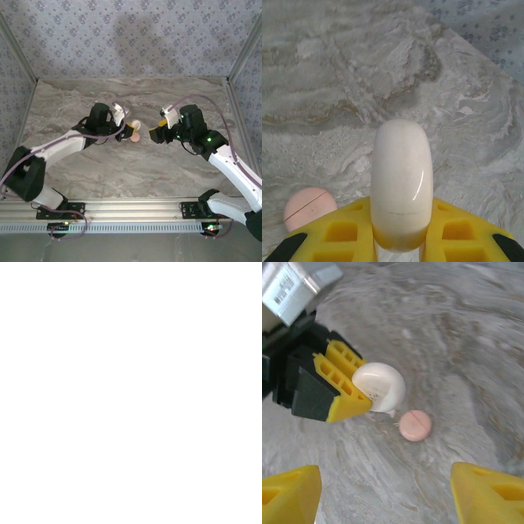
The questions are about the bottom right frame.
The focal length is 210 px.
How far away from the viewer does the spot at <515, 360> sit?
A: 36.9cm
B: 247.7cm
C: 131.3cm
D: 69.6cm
A
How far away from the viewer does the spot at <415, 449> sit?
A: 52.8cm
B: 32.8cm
B
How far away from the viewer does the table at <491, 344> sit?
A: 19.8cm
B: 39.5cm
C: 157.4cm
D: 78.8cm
B
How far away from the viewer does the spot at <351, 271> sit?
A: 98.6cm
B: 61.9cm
B
